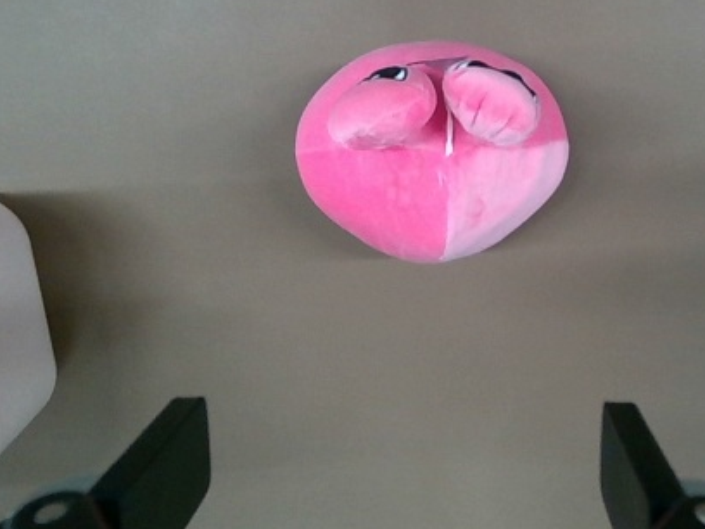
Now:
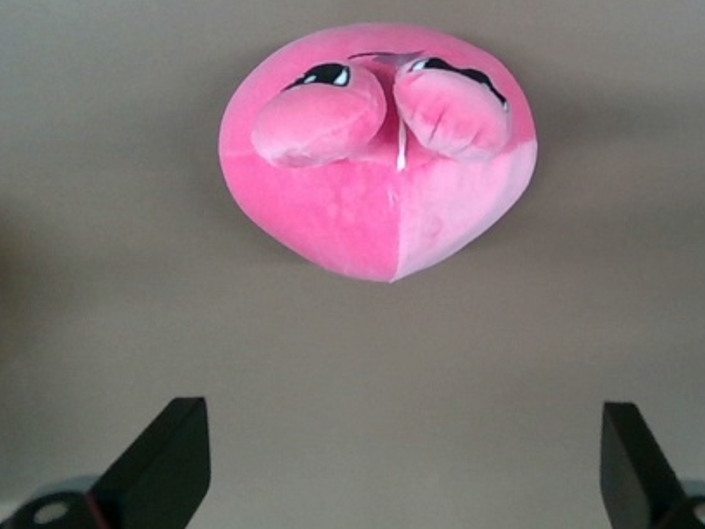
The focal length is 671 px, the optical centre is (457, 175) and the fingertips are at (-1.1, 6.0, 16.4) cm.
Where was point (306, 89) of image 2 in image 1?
[372, 83]
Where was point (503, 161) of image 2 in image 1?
[537, 153]
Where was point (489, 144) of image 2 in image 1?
[521, 126]
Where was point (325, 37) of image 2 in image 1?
[386, 51]
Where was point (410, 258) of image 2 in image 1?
[456, 235]
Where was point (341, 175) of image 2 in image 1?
[399, 161]
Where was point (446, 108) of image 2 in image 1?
[485, 95]
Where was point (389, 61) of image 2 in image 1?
[439, 66]
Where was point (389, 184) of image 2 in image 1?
[439, 167]
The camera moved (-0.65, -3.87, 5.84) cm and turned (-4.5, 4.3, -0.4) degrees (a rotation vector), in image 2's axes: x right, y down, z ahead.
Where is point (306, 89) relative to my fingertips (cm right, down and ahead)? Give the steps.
Same point in image 1: (372, 83)
Lens distortion: small
Corrected for the turn = (372, 83) rotated by (4.5, -4.3, 0.4) degrees = (319, 26)
Shift in y = 26 - 89 = -63 px
Pixels from centre = 26 - 175 = -149 px
Depth = (focal length · move down - pixels from centre · move ahead) / shift = (671 · (-3.87) - (-149) · 5.84) / (-63) = (-2596.77 - (-870.16)) / (-63) = -1726.61 / (-63) = 27.4 cm
Right of the camera = (x - centre x) · depth / focal length = (306 - 457) · 27.4 / 671 = -6.2 cm
Down from the camera = (y - centre y) · depth / focal length = (89 - 175) · 27.4 / 671 = -3.5 cm
Offset = (right, down, depth) - fingertips = (-6.2, -3.5, 27.4) - (-1.1, 6.0, 16.4) = (-5.1, -9.5, 11.0) cm
Would the fingertips close on that exact spot? no
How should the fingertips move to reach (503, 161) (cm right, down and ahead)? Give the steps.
Same point in image 1: (537, 153)
Lens distortion: small
Corrected for the turn = (537, 153) rotated by (4.5, -4.3, 0.4) degrees = (487, 101)
Shift in y = 101 - 161 = -60 px
Pixels from centre = 101 - 175 = -74 px
Depth = (focal length · move down - pixels from centre · move ahead) / shift = (671 · (-3.87) - (-74) · 5.84) / (-60) = (-2596.77 - (-432.16)) / (-60) = -2164.61 / (-60) = 36.1 cm
Right of the camera = (x - centre x) · depth / focal length = (503 - 457) · 36.1 / 671 = 2.5 cm
Down from the camera = (y - centre y) · depth / focal length = (161 - 175) · 36.1 / 671 = -0.8 cm
Offset = (right, down, depth) - fingertips = (2.5, -0.8, 36.1) - (-1.1, 6.0, 16.4) = (3.6, -6.8, 19.7) cm
Would the fingertips close on that exact spot? no
